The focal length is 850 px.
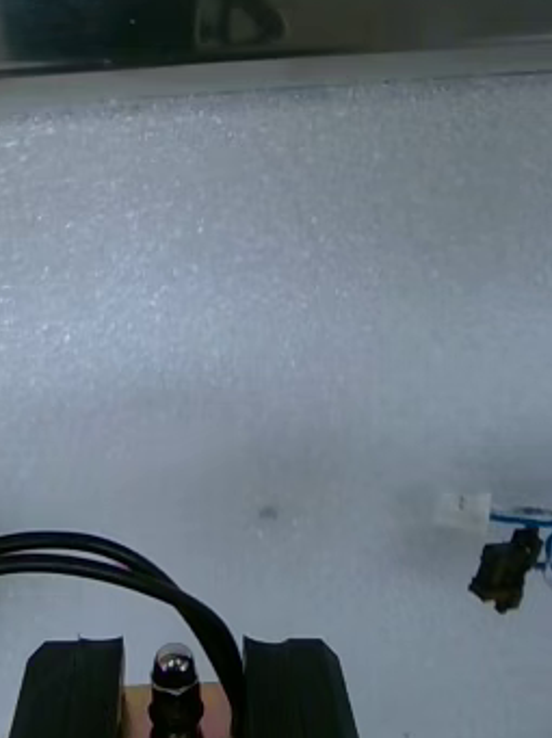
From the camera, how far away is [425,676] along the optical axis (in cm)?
16.4

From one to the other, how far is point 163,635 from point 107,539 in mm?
22

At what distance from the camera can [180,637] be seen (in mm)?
150

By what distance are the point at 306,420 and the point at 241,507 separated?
0.72 inches

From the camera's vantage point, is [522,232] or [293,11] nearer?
[293,11]

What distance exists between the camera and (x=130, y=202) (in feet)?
0.385

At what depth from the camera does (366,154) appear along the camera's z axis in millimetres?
121

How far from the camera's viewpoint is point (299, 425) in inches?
5.43

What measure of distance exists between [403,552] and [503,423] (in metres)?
0.028

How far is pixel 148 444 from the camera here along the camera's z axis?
134 mm

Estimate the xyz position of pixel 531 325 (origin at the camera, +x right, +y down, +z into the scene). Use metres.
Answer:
(0.040, -0.007, 0.138)

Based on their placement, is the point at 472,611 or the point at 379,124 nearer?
the point at 379,124

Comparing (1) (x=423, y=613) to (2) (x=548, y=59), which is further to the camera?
(1) (x=423, y=613)

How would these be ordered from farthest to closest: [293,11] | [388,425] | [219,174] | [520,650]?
[520,650], [388,425], [219,174], [293,11]

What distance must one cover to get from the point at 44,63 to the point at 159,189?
0.113ft

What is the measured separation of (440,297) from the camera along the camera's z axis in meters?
0.133

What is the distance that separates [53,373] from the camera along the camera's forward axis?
4.96 inches

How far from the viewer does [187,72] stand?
9.1 centimetres

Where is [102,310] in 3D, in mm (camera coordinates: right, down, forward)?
(-25, -9, 123)

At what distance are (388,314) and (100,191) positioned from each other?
48 mm

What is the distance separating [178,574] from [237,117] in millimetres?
76

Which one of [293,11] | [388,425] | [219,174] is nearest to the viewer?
[293,11]

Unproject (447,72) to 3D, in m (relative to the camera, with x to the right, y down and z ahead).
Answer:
(0.020, -0.035, 0.100)
